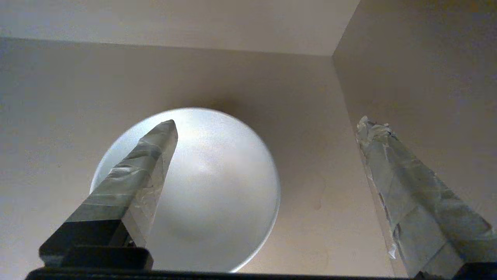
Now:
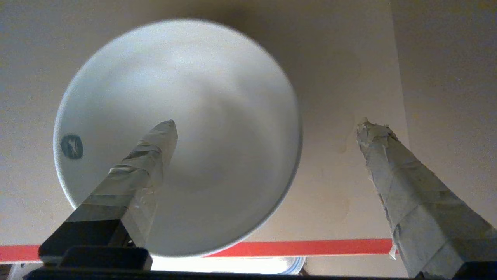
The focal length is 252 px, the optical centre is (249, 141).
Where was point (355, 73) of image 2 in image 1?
[323, 145]
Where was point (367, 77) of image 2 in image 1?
[332, 148]
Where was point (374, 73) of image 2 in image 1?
[338, 145]
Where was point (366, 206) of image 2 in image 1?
[343, 257]
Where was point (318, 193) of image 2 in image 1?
[300, 245]
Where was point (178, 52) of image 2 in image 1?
[184, 130]
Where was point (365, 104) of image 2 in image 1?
[332, 169]
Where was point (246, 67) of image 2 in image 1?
[235, 141]
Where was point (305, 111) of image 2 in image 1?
[284, 175]
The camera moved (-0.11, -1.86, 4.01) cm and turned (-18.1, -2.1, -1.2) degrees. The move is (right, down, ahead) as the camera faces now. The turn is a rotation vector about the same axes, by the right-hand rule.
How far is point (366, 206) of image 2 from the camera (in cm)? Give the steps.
In image 1: (343, 257)
Lens distortion: small
Without the rotation = (343, 257) rotated by (18.1, 2.1, 1.2) degrees = (343, 173)
Disparity in y = 173 − 206 = -33 px
Pixels from centre = 173 − 141 = 32 px
Depth = (focal length × move down − pixels from centre × move ahead) ÷ disparity = (252 × (-1.86) − 32 × 4.01) ÷ (-33) = (-468.72 − 128.32) ÷ (-33) = -597.04 ÷ (-33) = 18.1 cm
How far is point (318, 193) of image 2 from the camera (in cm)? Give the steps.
In image 1: (300, 245)
Lens distortion: small
Without the rotation = (300, 245) rotated by (18.1, 2.1, 1.2) degrees = (304, 162)
Disparity in y = 162 − 193 = -31 px
Pixels from centre = 162 − 141 = 21 px
Depth = (focal length × move down − pixels from centre × move ahead) ÷ disparity = (252 × (-1.86) − 21 × 4.01) ÷ (-31) = (-468.72 − 84.21) ÷ (-31) = -552.93 ÷ (-31) = 17.8 cm
